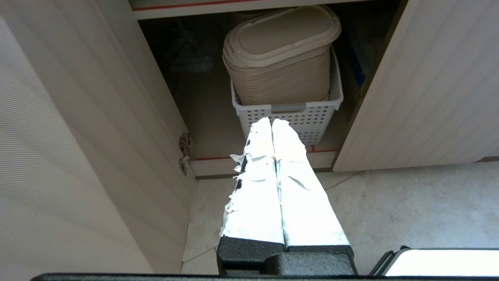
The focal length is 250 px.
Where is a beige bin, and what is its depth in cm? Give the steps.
Location: (276, 45)
Endpoints: (223, 58), (329, 53)
Size in pixels = sqrt((329 - 223)^2 + (58 - 53)^2) = 106 px
True size ≈ 22.9 cm
Depth = focal length * true size / size in pixels = 250 * 22.9 / 106 = 54.0 cm
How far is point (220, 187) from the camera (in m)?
0.782
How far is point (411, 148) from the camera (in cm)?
63.9
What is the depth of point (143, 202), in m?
0.445
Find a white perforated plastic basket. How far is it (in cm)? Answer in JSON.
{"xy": [307, 115], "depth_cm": 62.2}
